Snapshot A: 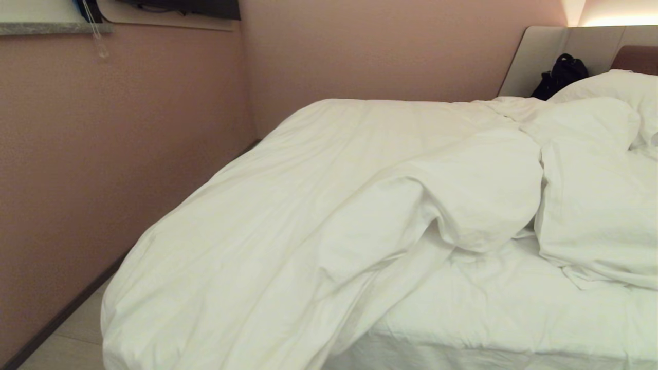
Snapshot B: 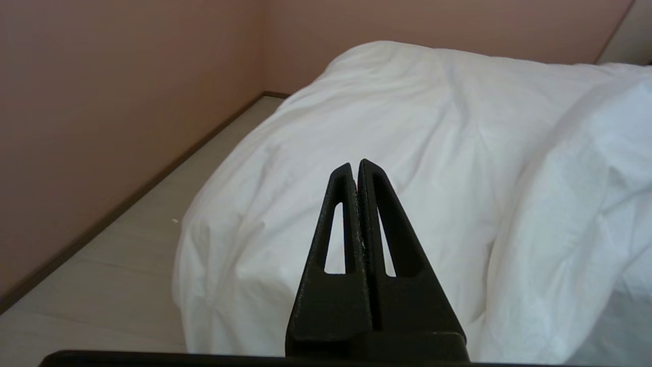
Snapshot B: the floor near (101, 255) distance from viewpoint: 1.11 meters.
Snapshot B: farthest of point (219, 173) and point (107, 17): Point (107, 17).
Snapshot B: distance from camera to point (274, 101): 2.55 meters.
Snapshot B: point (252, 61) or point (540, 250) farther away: Point (252, 61).
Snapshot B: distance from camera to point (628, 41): 2.22 meters.
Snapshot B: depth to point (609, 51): 2.28 meters.
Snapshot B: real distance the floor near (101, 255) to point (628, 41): 3.21 meters.
